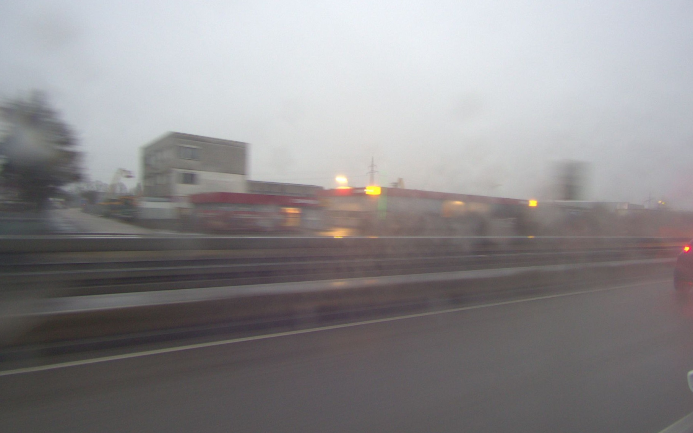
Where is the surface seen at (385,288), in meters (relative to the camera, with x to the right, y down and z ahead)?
(0.82, 1.46, 7.92)

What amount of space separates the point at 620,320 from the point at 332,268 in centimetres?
461

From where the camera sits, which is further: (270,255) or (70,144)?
(70,144)

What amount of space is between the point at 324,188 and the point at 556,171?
46940 mm

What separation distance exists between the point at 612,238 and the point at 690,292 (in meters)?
3.12

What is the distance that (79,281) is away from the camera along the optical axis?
4772mm

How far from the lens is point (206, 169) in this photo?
52.8 meters

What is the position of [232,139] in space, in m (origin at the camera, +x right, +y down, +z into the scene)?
(-16.61, -10.84, 55.10)

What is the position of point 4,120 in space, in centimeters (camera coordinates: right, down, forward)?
(-2490, -668, 2723)

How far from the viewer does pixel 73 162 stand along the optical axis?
1520 inches

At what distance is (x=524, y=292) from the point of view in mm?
8077

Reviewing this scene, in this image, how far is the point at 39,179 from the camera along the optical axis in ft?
92.7

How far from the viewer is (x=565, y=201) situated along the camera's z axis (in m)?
11.2

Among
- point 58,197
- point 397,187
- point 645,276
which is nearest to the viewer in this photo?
point 645,276

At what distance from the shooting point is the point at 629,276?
26.8ft

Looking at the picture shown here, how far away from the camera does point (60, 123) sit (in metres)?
39.2

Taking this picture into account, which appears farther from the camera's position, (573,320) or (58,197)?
(58,197)

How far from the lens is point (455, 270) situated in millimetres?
8307

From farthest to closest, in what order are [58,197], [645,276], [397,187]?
[397,187] > [58,197] > [645,276]

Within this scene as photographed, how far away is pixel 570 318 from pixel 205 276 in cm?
563

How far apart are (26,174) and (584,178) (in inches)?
1350

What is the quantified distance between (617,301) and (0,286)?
9.97 m

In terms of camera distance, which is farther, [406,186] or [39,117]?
[406,186]
